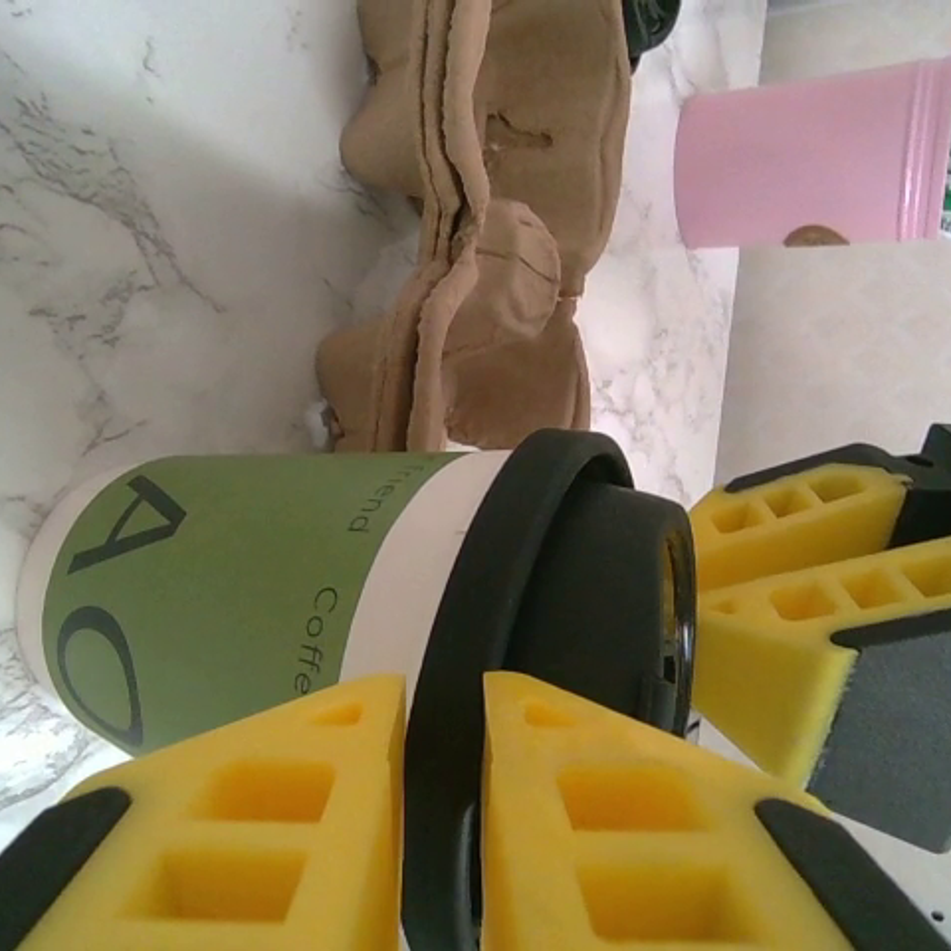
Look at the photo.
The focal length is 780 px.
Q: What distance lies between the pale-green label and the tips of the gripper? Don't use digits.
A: Fifty-one millimetres
